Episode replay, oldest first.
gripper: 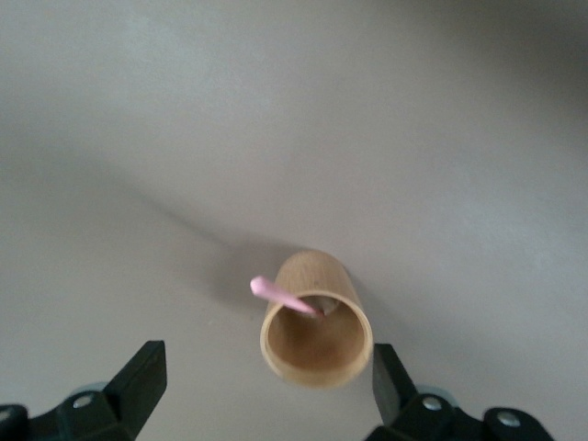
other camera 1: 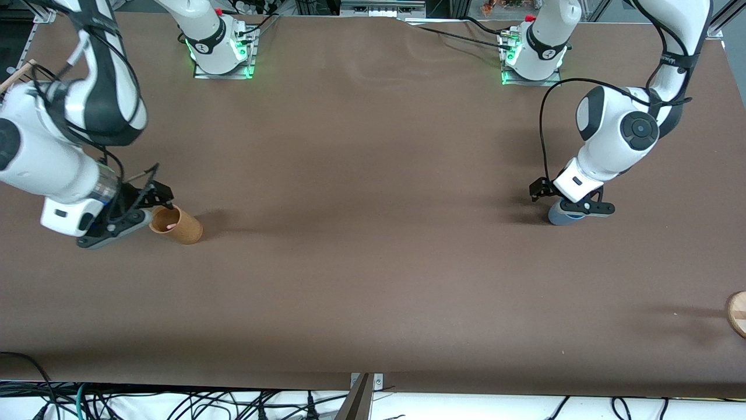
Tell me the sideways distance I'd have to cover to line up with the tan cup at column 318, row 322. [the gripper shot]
3.5 cm right.

